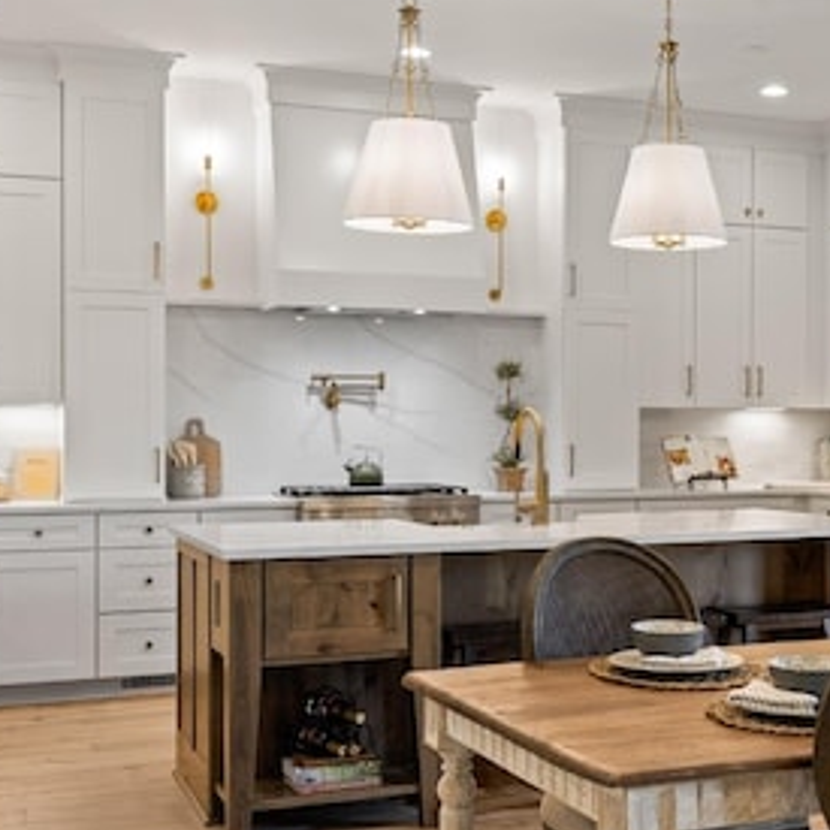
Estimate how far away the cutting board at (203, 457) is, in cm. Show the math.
Edges: (187, 418), (220, 494)
Actual span ≈ 39.6 cm
Apparent span = √((220 - 187)² + (494 - 418)²) = 83 px
Focal length ≈ 1460 px
Distance = focal length · actual span / apparent span = 1460 · 39.6 / 83 = 696.6 cm
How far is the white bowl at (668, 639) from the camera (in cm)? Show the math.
Edges: (630, 635), (706, 635)
Actual span ≈ 14.9 cm
Apparent span = 706 - 630 = 76 px
Distance = focal length · actual span / apparent span = 1460 · 14.9 / 76 = 286.2 cm
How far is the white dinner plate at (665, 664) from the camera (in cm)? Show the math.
Edges: (607, 664), (743, 660)
Actual span ≈ 25.9 cm
Apparent span = √((743 - 607)² + (664 - 660)²) = 136 px
Distance = focal length · actual span / apparent span = 1460 · 25.9 / 136 = 278.0 cm
